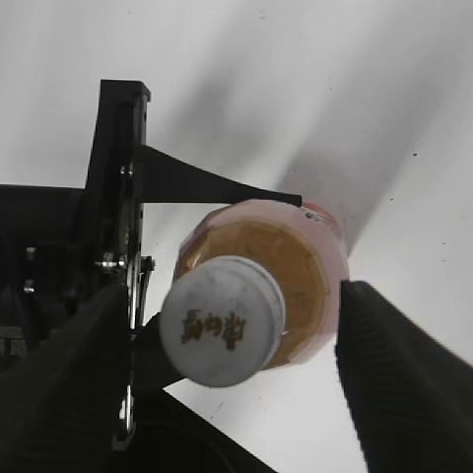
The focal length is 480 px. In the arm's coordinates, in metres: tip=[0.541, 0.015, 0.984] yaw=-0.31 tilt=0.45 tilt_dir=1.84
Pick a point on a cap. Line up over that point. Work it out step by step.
Cap: at (223, 334)
Going straight down, the gripper lands at: (235, 319)
Gap right in the picture ≈ -0.001 m
Gap up in the picture ≈ -0.003 m
Picture right, in the arm's axes = (cos(yaw), sin(yaw)) = (cos(-0.31), sin(-0.31)) = (0.952, -0.305)
Picture up, in the arm's axes = (-sin(yaw), cos(yaw)) = (0.305, 0.952)
Move = gap right · picture right + gap up · picture up = -0.001 · (0.952, -0.305) + (-0.003) · (0.305, 0.952) = (-0.002, -0.003) m
Target = tip + move = (0.541, 0.015) + (-0.002, -0.003) = (0.539, 0.012) m
Length of the move = √((-0.002)² + (-0.003)²) = 0.004 m
Lined up before the move (within 0.02 m)? 0.004 < 0.02, so yes
